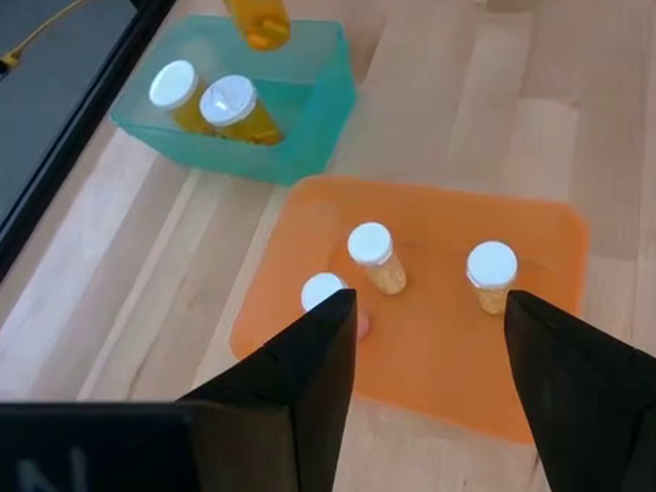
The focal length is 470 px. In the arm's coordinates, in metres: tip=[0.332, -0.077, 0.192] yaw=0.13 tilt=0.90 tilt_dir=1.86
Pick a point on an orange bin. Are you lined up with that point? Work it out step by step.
Orange bin: pixel (555, 248)
Where the gripper would land, going straight down: (469, 440)
Error right in the picture ≈ 0.064 m
Error up in the picture ≈ 0.107 m
Picture right, in the arm's axes = (cos(yaw), sin(yaw)) = (cos(0.13), sin(0.13)) = (0.992, 0.130)
Picture up, in the arm's axes = (-sin(yaw), cos(yaw)) = (-0.130, 0.992)
Move = error right × picture right + error up × picture up = 0.064 × (0.992, 0.130) + 0.107 × (-0.130, 0.992) = (0.050, 0.114) m
New position = tip + move = (0.332, -0.077) + (0.050, 0.114) = (0.382, 0.037) m
Distance to move = √(0.050² + 0.114²) = 0.124 m
Lined up (within 0.02 m)? 0.124 ≥ 0.02, so no
